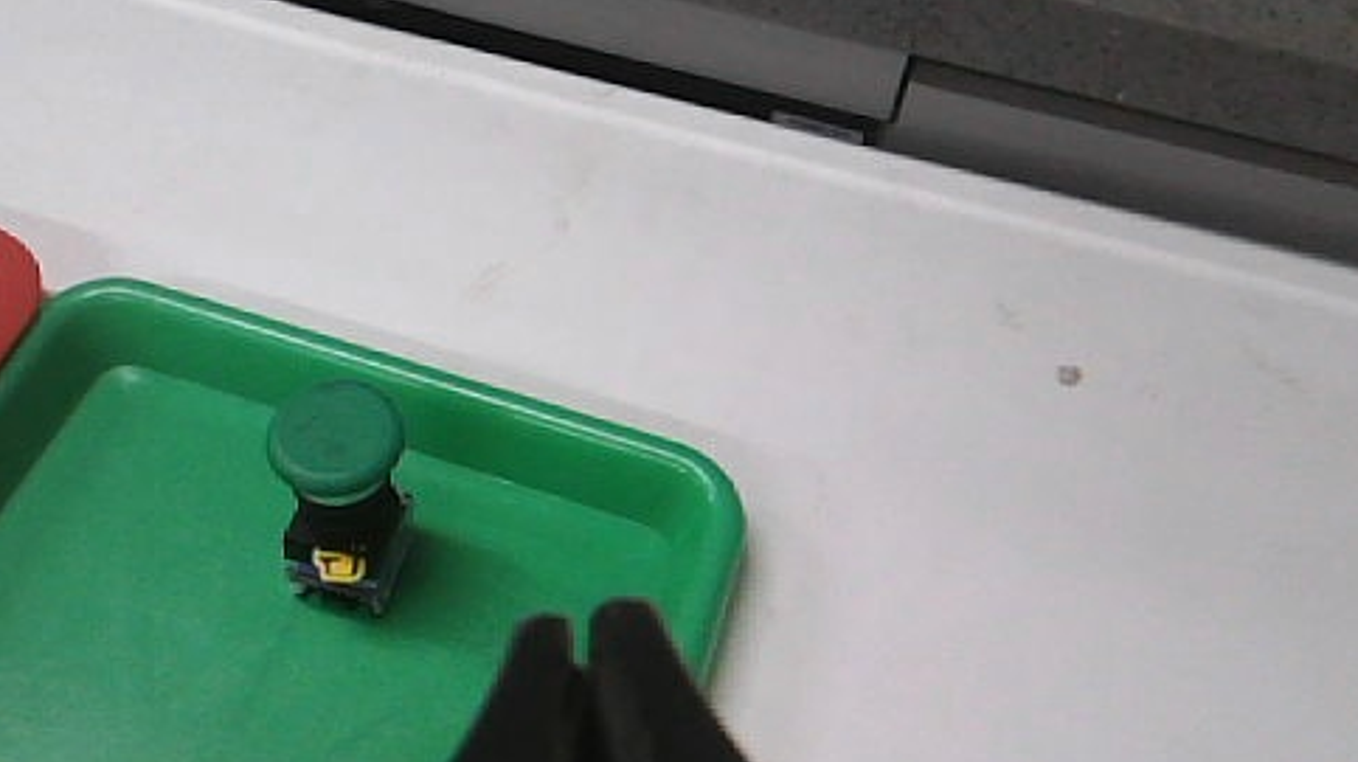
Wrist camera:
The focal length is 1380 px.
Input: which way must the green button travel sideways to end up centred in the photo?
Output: right
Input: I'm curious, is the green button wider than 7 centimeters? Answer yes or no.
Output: No.
